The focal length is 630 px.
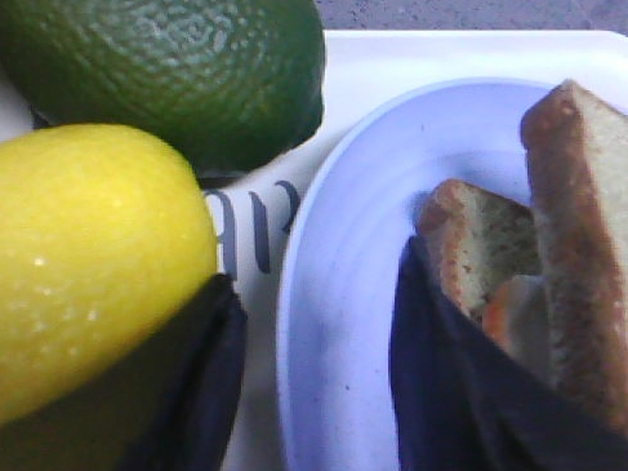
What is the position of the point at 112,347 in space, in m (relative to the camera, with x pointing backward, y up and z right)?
(-0.110, -0.019, -0.034)

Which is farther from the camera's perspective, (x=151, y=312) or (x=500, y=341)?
(x=500, y=341)

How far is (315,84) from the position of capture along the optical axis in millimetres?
170

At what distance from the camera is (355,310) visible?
0.591ft

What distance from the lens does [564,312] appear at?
5.35 inches

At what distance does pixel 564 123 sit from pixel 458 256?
46 mm

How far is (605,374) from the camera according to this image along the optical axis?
122 mm

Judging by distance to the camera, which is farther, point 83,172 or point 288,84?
point 288,84

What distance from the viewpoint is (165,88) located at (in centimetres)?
14.2

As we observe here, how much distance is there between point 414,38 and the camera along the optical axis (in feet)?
0.86

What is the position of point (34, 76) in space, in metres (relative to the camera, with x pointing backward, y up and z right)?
(-0.146, 0.037, -0.065)

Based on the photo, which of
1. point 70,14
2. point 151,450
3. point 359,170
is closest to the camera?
point 151,450

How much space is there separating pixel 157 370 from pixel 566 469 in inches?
2.00

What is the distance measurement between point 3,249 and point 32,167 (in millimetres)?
17

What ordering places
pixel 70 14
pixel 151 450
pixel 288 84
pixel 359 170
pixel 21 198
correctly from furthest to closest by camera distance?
pixel 359 170
pixel 288 84
pixel 70 14
pixel 21 198
pixel 151 450

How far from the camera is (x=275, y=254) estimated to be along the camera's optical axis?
19.1cm

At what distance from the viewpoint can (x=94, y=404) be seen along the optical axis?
7.9 cm

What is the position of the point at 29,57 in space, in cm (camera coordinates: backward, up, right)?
(-14.3, 4.0, -6.5)

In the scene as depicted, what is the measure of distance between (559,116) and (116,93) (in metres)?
0.11

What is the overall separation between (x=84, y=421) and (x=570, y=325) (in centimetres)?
9.8

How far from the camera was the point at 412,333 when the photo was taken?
112 millimetres

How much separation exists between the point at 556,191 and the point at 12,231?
120 millimetres

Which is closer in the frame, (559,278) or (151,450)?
(151,450)
